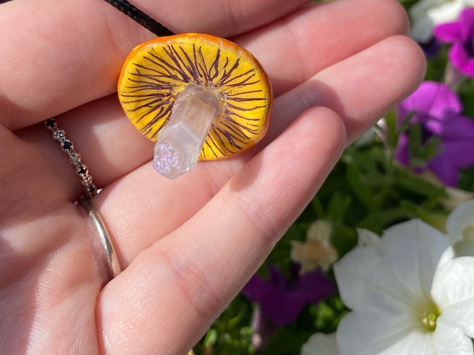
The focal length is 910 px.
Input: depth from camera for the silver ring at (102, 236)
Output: It's about 186 millimeters away.
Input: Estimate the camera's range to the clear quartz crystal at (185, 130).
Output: Looks like 171 millimeters.
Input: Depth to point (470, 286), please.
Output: That's 176 millimeters.
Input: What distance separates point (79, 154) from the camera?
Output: 193 millimeters.
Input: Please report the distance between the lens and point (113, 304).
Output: Roughly 171 millimeters.
